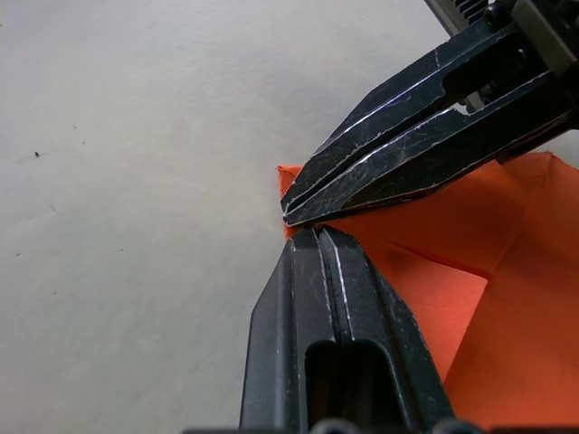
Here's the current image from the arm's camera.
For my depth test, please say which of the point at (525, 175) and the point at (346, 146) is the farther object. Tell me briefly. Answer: the point at (525, 175)
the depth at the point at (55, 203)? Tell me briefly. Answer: Estimated at 101 millimetres.
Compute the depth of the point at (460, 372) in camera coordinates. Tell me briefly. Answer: It's about 85 millimetres away.
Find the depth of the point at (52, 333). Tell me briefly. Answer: I'd say 83 millimetres.
